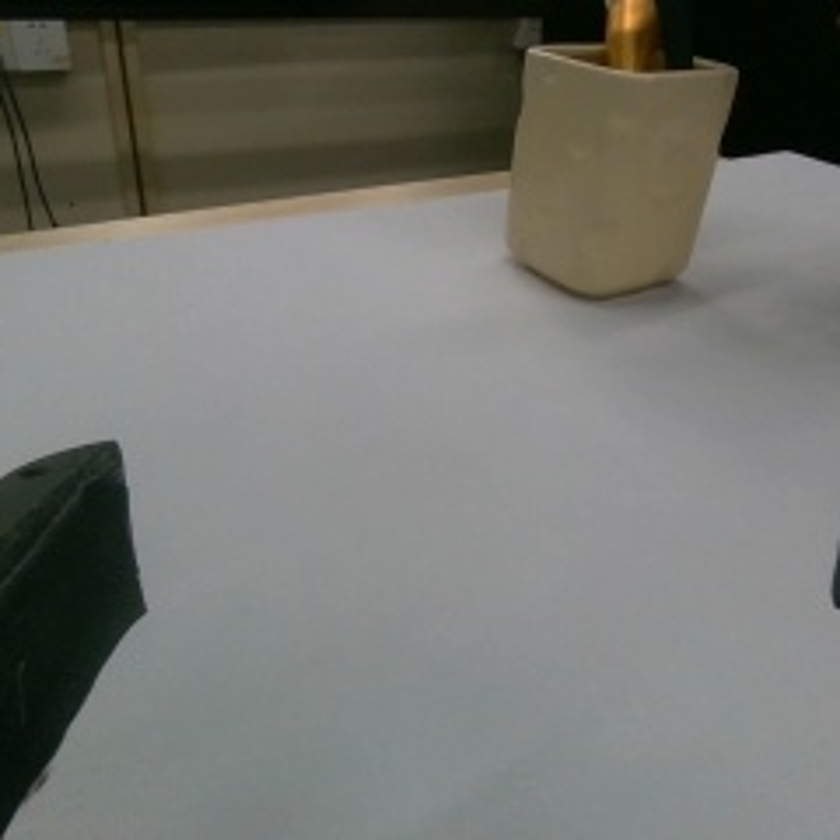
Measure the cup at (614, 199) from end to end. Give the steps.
Physical size ≈ 10.1 cm
Endpoints: (602, 294), (630, 76)
Apparent size = √((630 - 602)² + (294 - 76)²) = 220 px
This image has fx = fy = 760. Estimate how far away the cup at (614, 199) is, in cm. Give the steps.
Distance from the camera = focal length · physical size / apparent size = 760 · 10.1 / 220 = 34.9 cm
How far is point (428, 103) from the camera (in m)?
1.72
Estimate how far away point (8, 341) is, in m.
0.33
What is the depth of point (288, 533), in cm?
23.4
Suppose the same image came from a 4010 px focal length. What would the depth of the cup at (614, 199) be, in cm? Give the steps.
Distance from the camera = focal length · physical size / apparent size = 4010 · 10.1 / 220 = 184.1 cm
